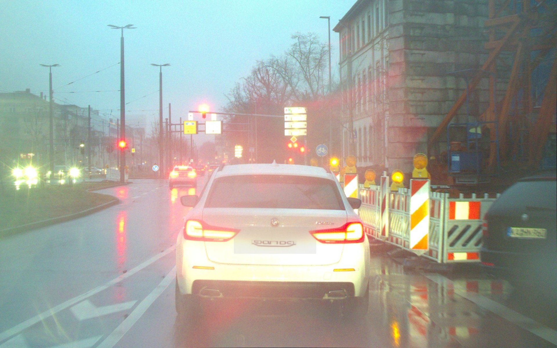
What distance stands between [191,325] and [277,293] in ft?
2.51

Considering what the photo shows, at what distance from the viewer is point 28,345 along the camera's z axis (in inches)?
319

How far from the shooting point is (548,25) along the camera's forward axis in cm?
1906

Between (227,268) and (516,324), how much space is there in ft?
22.7

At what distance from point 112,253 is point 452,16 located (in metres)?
14.6

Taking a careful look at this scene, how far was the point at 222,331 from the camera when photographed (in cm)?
819

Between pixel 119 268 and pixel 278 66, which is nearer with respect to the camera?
pixel 119 268

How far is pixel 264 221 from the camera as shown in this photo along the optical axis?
8279 mm

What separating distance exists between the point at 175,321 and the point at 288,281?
0.98 meters

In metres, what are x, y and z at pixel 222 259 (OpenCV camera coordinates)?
(-0.46, 0.74, 8.30)

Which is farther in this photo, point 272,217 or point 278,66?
point 278,66

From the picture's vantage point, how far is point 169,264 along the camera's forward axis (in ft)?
27.2

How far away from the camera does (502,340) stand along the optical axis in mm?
13820

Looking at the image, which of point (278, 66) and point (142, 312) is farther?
point (278, 66)

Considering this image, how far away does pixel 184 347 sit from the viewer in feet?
26.9

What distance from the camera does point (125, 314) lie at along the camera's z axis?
8195 millimetres

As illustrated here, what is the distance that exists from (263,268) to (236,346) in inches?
26.5

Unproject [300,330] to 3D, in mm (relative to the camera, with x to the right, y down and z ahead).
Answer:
(196, 1317, 8244)

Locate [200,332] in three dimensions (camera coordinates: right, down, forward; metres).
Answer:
(-0.62, 1.32, 8.13)

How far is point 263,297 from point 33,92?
641 centimetres

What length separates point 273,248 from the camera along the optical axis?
8231mm
